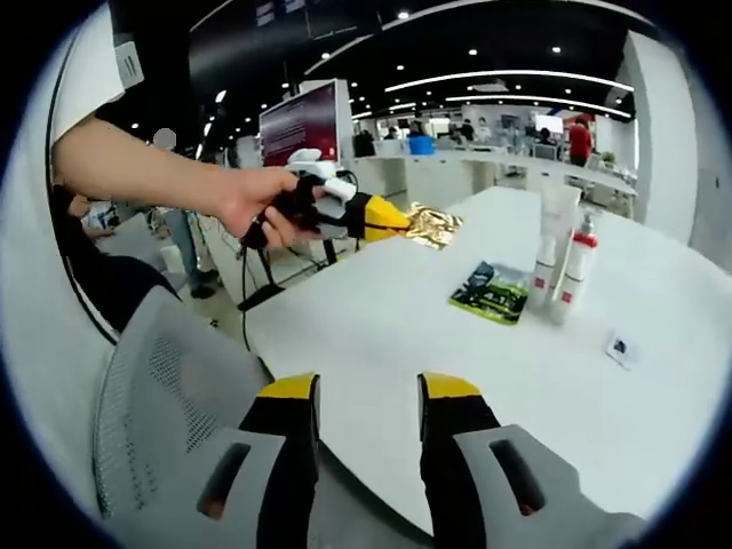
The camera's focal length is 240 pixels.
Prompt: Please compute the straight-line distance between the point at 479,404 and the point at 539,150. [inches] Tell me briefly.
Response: The point at 479,404 and the point at 539,150 are 168.9 in apart.

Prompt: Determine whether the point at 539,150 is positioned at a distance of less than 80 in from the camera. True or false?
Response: false

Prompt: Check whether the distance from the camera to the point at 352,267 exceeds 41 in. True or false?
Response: false

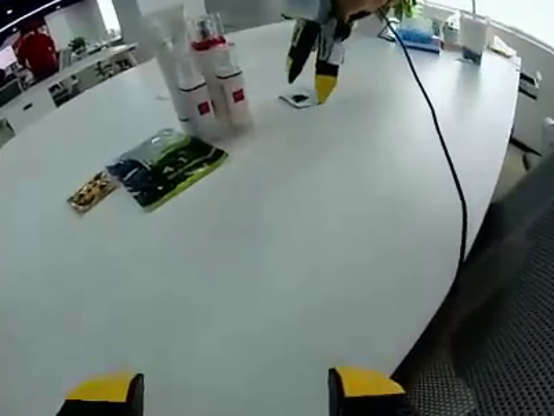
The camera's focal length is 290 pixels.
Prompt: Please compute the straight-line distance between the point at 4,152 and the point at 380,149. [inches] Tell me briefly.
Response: The point at 4,152 and the point at 380,149 are 35.7 in apart.

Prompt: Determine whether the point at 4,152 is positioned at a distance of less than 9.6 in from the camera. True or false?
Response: false

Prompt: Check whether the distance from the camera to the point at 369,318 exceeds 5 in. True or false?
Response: true

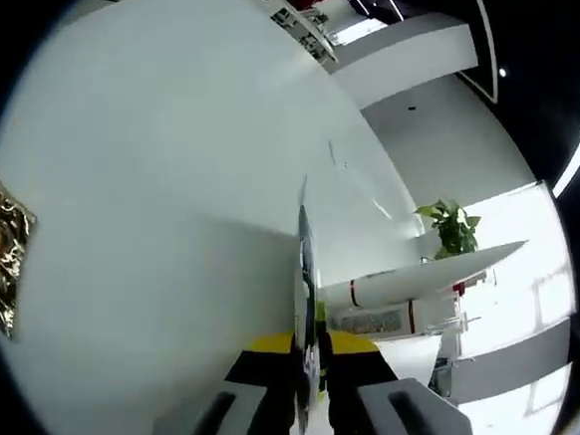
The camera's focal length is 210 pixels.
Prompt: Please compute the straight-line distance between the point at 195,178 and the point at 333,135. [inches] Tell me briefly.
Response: The point at 195,178 and the point at 333,135 are 12.1 in apart.

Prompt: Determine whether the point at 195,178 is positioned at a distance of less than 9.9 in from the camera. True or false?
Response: true

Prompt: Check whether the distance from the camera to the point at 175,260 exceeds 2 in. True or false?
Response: true

